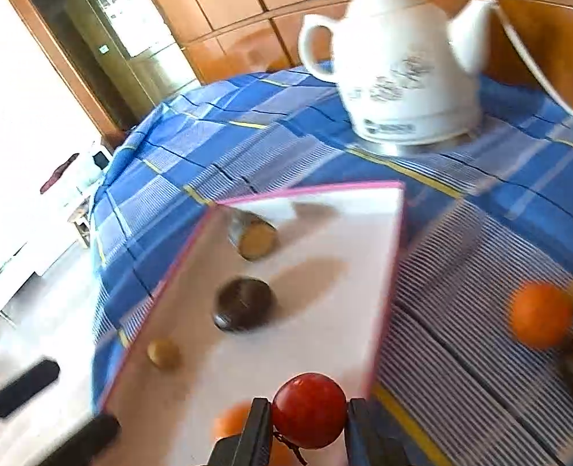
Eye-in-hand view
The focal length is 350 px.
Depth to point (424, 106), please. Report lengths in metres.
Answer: 0.299 metres or so.
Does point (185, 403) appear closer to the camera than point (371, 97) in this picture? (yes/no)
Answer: Yes.
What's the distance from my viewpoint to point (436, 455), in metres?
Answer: 0.140 metres, roughly.
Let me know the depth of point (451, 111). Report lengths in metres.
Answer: 0.302 metres or so.
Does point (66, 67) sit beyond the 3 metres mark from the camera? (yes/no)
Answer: No.
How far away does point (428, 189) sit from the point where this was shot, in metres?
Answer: That's 0.287 metres.
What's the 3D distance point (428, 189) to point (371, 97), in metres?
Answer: Just about 0.106 metres.
